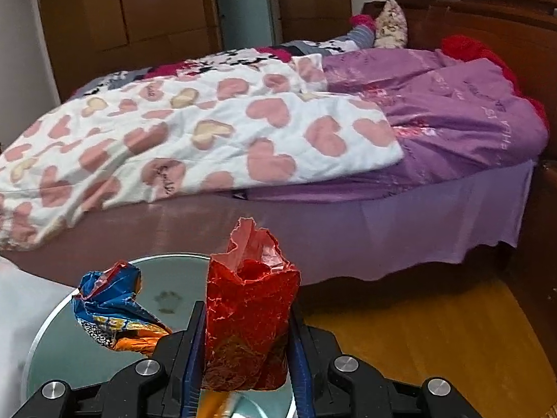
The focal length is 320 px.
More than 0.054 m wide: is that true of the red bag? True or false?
false
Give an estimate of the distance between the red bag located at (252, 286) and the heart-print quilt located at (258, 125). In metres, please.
Approximately 0.695 m.
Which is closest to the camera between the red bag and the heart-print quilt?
The red bag sits closer.
